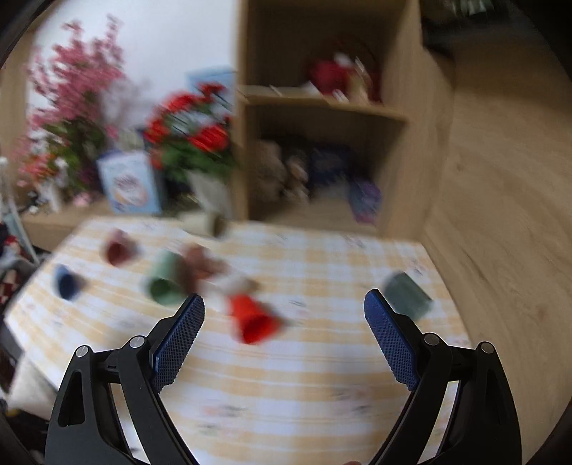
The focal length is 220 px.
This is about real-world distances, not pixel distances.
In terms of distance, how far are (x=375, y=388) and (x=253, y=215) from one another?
0.577 m

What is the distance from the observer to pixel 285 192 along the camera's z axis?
767 millimetres

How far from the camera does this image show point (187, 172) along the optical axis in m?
0.506

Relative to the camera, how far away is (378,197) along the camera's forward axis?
0.631 m

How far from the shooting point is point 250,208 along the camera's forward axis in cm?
64.7

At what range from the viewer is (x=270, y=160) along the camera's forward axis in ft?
2.311

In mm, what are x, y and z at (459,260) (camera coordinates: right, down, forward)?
(402, 52, 383)

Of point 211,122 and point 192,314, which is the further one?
point 211,122

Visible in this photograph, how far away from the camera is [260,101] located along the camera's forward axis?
417 mm

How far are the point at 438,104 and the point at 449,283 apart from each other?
1.421ft

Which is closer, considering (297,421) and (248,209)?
(297,421)

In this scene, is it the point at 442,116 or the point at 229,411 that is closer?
the point at 229,411

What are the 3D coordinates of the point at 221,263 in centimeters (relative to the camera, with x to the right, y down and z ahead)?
(-13.6, 5.7, 48.1)

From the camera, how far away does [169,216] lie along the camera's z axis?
697 mm

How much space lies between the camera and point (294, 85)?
25.70 inches

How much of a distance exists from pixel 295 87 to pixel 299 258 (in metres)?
0.601

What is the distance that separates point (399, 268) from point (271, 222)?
0.391m
